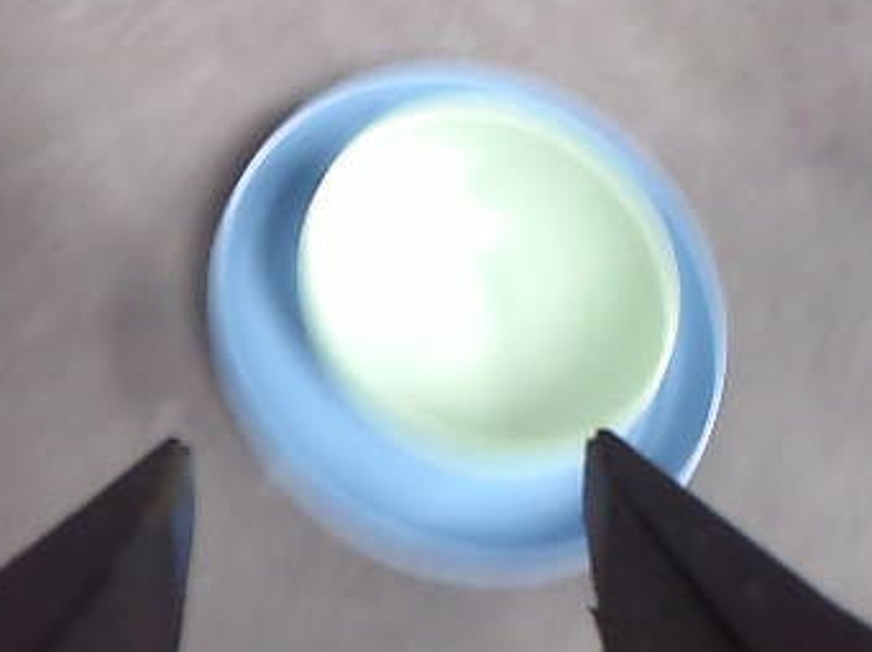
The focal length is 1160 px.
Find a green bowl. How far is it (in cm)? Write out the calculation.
Pixel: (489, 279)
Opposite edges: (304, 230), (672, 336)
Size in the image = sqrt((672 - 304)**2 + (336 - 230)**2) = 383 px
Physical size ~ 13.8 cm
Distance = focal length * physical size / size in the image = 1160 * 13.8 / 383 = 41.8 cm
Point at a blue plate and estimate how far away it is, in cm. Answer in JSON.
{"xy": [443, 520], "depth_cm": 41.5}
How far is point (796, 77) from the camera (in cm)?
55.6
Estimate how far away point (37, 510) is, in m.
0.385
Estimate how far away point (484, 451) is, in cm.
40.0
